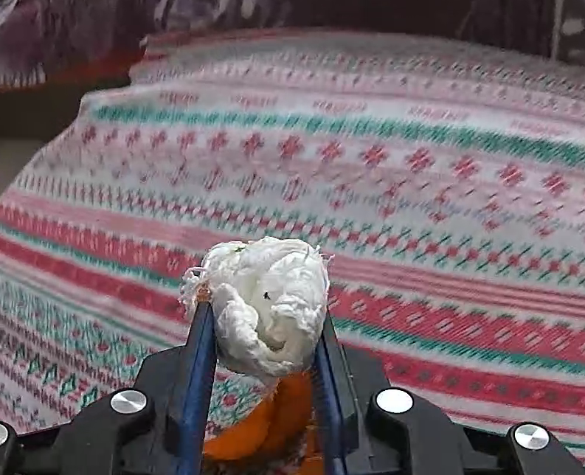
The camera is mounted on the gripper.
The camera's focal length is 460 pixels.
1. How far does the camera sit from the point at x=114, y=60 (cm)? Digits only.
58.5
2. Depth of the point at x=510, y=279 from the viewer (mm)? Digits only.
216
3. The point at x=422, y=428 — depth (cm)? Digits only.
7.0
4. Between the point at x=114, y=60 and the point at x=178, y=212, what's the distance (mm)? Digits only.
409
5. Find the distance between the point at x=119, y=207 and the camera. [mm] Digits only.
323
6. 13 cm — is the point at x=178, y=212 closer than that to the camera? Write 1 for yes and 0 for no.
0
